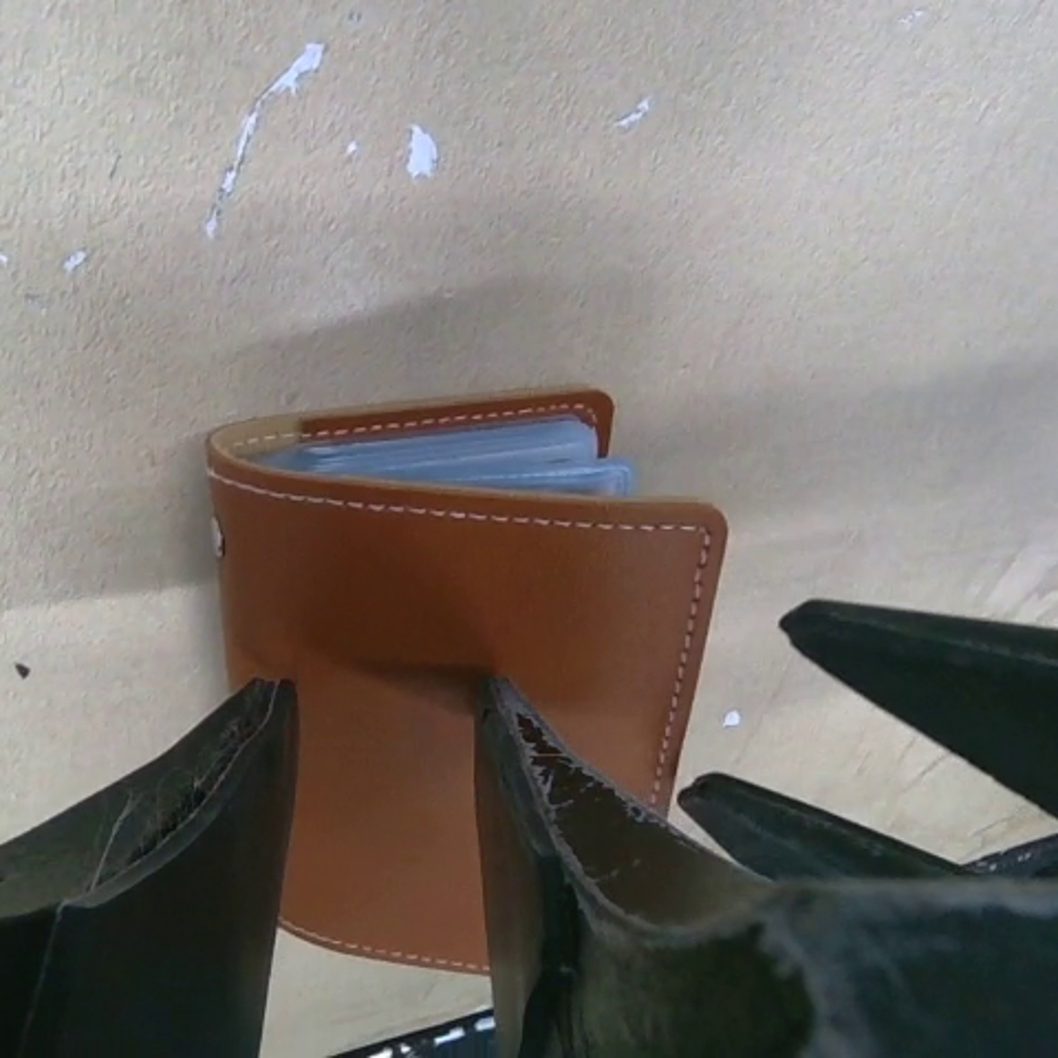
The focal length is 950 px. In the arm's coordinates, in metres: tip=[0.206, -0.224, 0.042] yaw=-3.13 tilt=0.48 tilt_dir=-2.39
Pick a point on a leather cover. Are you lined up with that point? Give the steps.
Leather cover: pixel (402, 585)
Where the gripper would land: (375, 683)
Offset right in the picture ≈ 0.004 m
Offset up in the picture ≈ 0.018 m
Picture right, in the arm's axes = (cos(yaw), sin(yaw)) = (cos(-3.13), sin(-3.13)) = (-1.000, -0.012)
Picture up, in the arm's axes = (-sin(yaw), cos(yaw)) = (0.012, -1.000)
Move = offset right × picture right + offset up × picture up = 0.004 × (-1.000, -0.012) + 0.018 × (0.012, -1.000) = (-0.004, -0.018) m
Goal = tip + move = (0.206, -0.224) + (-0.004, -0.018) = (0.202, -0.242) m
Length of the move = √((-0.004)² + (-0.018)²) = 0.018 m
Lined up (within 0.02 m)? 0.018 < 0.02, so yes
